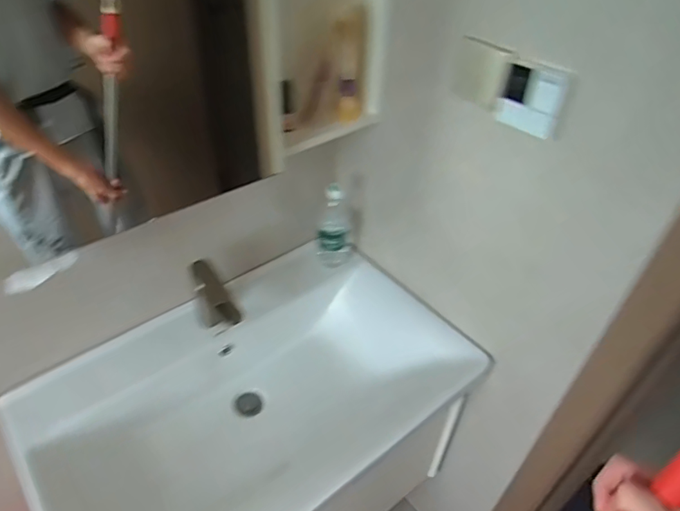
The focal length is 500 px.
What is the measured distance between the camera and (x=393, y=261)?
1.164 m

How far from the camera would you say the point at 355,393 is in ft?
3.659

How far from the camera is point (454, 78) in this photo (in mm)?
826

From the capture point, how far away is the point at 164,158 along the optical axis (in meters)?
1.674

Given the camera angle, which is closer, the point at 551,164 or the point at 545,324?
the point at 551,164

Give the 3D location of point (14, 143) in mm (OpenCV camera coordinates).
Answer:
(-840, -290, 1250)

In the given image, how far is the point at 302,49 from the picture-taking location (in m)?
0.846

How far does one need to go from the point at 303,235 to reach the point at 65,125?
779 mm

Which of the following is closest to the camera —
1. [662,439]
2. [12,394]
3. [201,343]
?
[12,394]

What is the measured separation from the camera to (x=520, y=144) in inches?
33.42

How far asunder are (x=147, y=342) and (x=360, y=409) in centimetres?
48.5

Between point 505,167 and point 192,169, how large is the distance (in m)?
1.174

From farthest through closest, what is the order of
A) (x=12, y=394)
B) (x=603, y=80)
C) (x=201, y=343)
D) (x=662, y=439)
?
(x=662, y=439) → (x=603, y=80) → (x=201, y=343) → (x=12, y=394)

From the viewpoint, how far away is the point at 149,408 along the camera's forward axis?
0.947m

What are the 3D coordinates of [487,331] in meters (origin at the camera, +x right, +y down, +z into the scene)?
(0.324, 0.167, 1.115)

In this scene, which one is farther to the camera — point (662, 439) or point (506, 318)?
point (662, 439)

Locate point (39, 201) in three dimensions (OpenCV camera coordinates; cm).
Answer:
(-88.4, -16.0, 142.6)

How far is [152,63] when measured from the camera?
4.985 feet

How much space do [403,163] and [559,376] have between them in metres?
0.553

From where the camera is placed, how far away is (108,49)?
113.2 centimetres

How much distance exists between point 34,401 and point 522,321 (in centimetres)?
94.2

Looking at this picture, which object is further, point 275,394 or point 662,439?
point 662,439

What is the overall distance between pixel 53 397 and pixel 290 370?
45.4 cm
